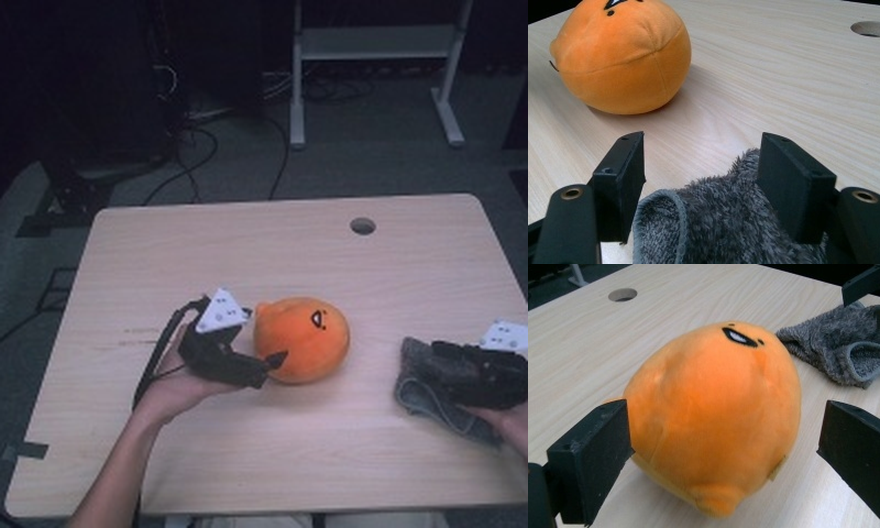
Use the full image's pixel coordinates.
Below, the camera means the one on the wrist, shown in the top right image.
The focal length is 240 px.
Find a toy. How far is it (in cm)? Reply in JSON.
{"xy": [621, 54], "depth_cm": 18.4}
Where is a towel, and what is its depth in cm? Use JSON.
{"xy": [720, 231], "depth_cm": 13.1}
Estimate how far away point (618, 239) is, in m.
0.08
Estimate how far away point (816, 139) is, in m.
0.20
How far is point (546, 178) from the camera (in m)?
0.20
